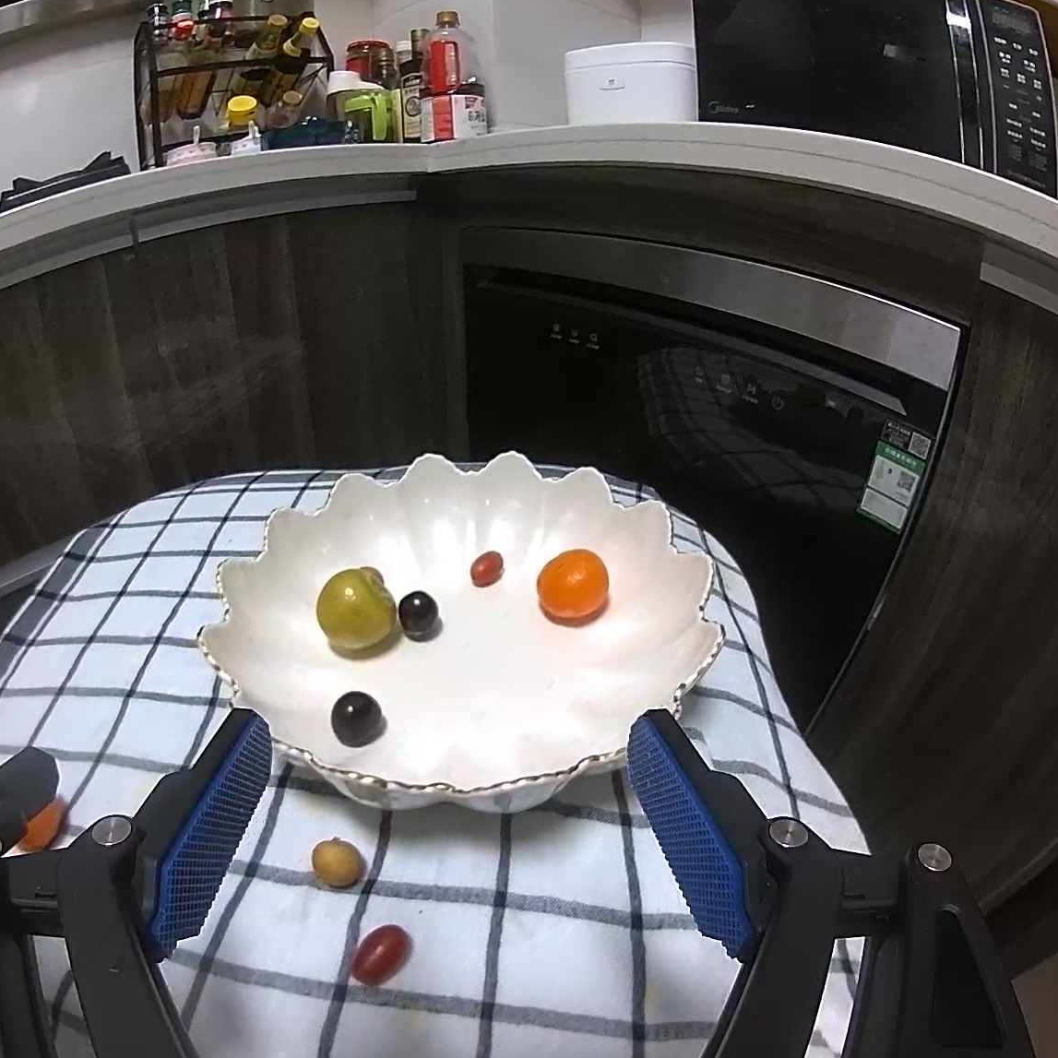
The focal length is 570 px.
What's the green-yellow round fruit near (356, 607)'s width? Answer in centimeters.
4.6 cm
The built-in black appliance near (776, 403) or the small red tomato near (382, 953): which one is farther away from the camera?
the built-in black appliance
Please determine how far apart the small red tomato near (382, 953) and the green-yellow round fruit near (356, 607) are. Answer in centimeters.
19.2 cm
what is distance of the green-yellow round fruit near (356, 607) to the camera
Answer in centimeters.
32.6 cm
